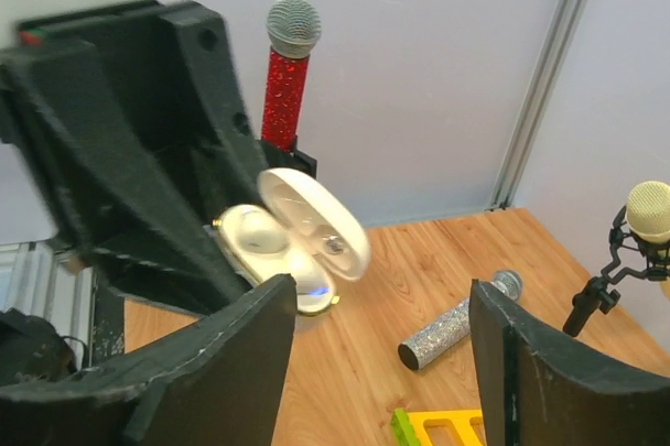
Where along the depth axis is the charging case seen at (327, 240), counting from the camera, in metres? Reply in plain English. The camera sees the charging case seen at (327, 240) at a depth of 0.171 m.
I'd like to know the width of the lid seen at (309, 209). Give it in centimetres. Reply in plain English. To grasp the lid seen at (309, 209), the gripper must open about 2.1 cm.
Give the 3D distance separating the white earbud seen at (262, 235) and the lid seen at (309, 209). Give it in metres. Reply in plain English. distance from the white earbud seen at (262, 235) to the lid seen at (309, 209) is roughly 0.019 m
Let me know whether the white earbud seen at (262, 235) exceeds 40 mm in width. no
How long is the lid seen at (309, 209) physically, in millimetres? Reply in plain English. From one end to the other, the lid seen at (309, 209) is roughly 51 mm.
